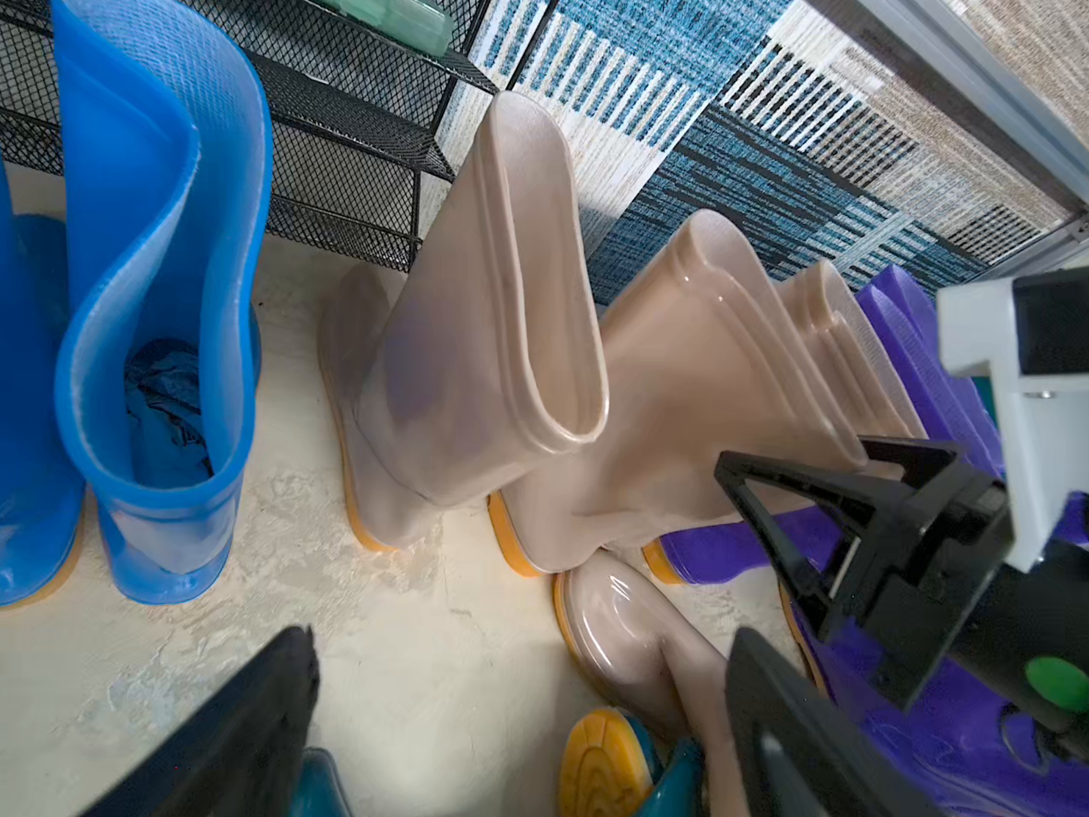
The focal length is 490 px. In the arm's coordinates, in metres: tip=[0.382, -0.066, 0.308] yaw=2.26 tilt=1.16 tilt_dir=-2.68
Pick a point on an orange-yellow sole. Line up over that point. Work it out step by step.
Orange-yellow sole: at (606, 770)
Where the gripper would land: (308, 730)
Error right in the picture ~ 0.179 m
Error up in the picture ~ -0.019 m
Picture right, in the arm's axes = (cos(yaw), sin(yaw)) = (cos(2.26), sin(2.26)) = (-0.636, 0.772)
Picture up, in the arm's axes = (-sin(yaw), cos(yaw)) = (-0.772, -0.636)
Move = error right * picture right + error up * picture up = 0.179 * (-0.636, 0.772) + (-0.019) * (-0.772, -0.636) = (-0.099, 0.150) m
Goal = tip + move = (0.382, -0.066) + (-0.099, 0.150) = (0.283, 0.084) m
Length of the move = sqrt((-0.099)**2 + 0.150**2) = 0.180 m
Lined up already (within 0.02 m)? 0.180 >= 0.02, so no
